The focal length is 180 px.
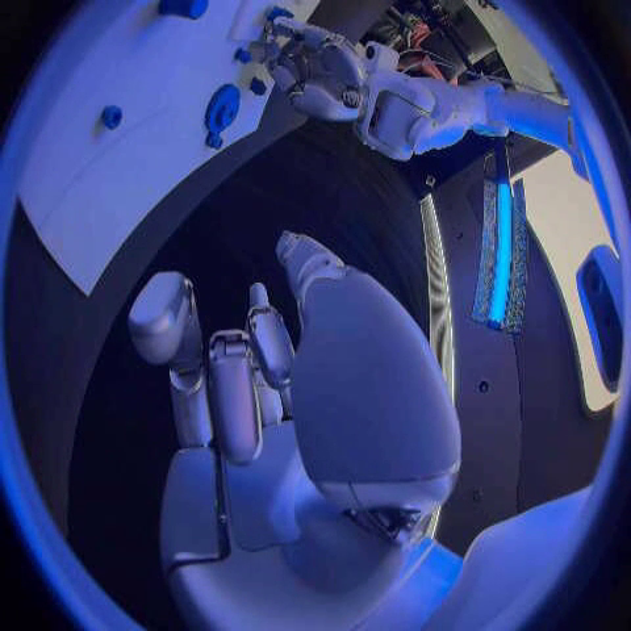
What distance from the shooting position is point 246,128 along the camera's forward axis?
0.264 m
